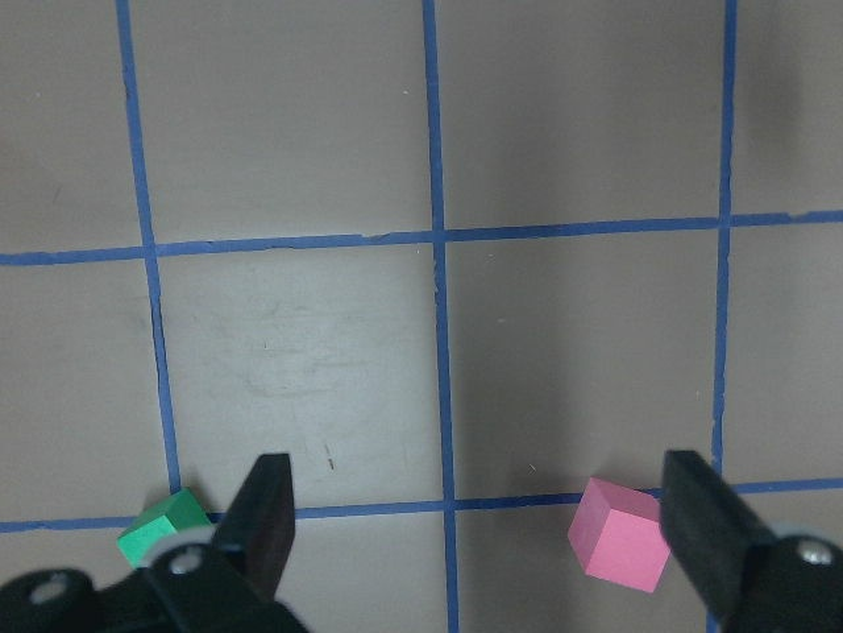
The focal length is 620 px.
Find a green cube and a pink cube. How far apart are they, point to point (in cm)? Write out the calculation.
Green cube: at (179, 513), depth ≈ 50.9 cm
Pink cube: at (615, 540), depth ≈ 48.8 cm
Offset across the image ≈ 35.5 cm
Depth offset = 50.9 − 48.8 = 2.1 cm
Straight-line distance = √(offset across the image² + depth offset²) = √(35.5² + 2.1²) = 35.6 cm
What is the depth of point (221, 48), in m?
0.483
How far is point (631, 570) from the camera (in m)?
0.493
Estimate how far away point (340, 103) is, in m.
0.491
